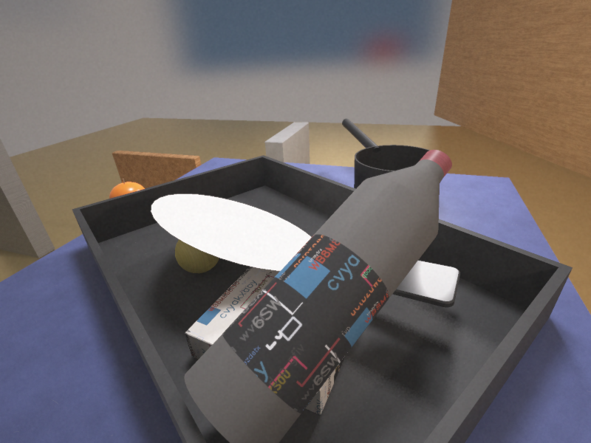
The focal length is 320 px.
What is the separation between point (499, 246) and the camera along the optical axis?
39.8cm

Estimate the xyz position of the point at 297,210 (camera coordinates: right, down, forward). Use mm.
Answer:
(4, -22, 661)

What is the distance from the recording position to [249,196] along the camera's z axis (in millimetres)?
737

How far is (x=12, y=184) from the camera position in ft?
5.777

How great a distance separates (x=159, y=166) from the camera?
170.9 centimetres

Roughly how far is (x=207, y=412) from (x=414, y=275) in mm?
271

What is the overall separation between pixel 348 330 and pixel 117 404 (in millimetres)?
251

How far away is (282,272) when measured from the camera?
272mm

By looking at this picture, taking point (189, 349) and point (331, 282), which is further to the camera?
point (189, 349)

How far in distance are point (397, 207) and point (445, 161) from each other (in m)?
0.098

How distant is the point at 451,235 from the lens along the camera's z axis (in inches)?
17.48

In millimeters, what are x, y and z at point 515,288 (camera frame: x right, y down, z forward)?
(275, 84, 401)

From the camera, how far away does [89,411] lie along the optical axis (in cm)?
31.5

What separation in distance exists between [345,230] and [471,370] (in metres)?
0.212

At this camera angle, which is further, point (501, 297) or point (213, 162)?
point (213, 162)

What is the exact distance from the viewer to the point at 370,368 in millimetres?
338

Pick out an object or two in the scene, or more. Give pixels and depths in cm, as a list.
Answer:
- bottle (318, 306): 23.9 cm
- plate (230, 229): 48.7 cm

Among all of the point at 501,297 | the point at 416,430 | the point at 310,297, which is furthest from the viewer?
the point at 501,297
